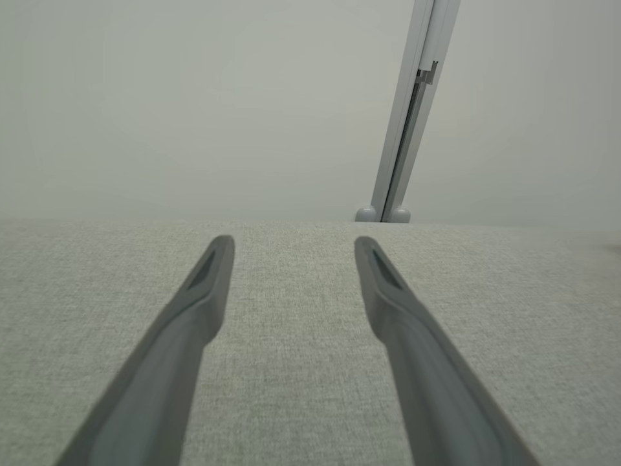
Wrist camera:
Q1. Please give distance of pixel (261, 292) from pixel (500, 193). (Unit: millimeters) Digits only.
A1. 619

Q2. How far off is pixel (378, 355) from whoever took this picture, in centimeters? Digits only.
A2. 17.3

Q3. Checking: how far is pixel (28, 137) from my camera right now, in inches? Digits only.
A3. 19.4

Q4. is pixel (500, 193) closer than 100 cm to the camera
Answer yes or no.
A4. yes

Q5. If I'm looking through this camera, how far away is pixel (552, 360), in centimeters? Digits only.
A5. 17.8

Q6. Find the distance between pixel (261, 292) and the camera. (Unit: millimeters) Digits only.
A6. 211

